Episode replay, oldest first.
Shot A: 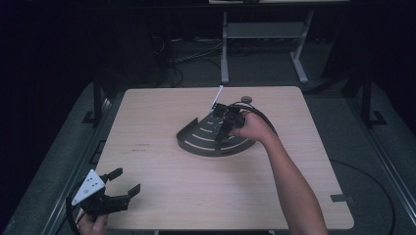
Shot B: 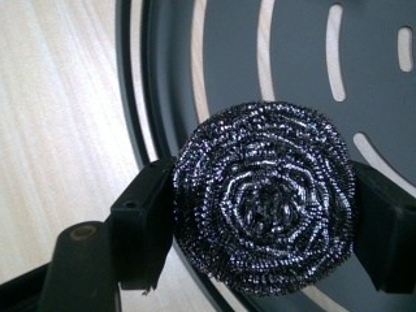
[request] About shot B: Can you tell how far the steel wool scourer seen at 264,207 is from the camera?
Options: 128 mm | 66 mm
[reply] 66 mm
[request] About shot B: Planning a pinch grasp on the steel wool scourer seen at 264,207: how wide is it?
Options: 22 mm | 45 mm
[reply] 45 mm
